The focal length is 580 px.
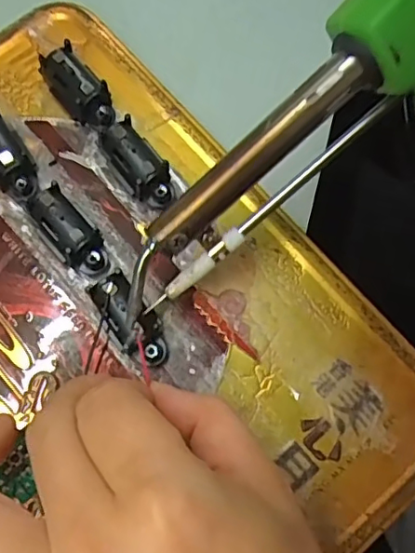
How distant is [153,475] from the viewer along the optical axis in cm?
12.8

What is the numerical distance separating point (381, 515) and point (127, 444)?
0.359 ft

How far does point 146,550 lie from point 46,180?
5.85 inches

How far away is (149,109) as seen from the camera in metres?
0.24

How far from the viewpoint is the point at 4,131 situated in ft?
0.72

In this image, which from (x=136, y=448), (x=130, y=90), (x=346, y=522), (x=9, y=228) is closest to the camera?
(x=136, y=448)

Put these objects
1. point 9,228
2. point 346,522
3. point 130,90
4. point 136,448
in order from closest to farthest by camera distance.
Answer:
1. point 136,448
2. point 346,522
3. point 9,228
4. point 130,90

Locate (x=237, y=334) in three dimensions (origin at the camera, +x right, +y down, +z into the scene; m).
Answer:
(0.011, 0.021, 0.212)

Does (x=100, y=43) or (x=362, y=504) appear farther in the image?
(x=100, y=43)

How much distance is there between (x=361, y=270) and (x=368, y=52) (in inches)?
9.94

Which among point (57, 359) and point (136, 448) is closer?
point (136, 448)

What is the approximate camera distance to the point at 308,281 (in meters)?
0.22

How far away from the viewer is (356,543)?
0.641 ft

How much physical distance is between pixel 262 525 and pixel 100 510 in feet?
0.13

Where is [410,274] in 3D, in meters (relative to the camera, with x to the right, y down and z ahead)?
(0.137, -0.001, 0.405)

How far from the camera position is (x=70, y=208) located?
21.4 centimetres

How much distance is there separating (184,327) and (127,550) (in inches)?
3.86

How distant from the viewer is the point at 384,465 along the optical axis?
204 millimetres

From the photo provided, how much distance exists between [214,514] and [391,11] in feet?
0.45

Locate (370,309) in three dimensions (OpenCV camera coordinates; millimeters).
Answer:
(60, 12, 220)

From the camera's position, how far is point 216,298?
0.21 metres

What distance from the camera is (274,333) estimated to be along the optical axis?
0.21 m

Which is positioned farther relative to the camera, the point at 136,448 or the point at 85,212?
the point at 85,212
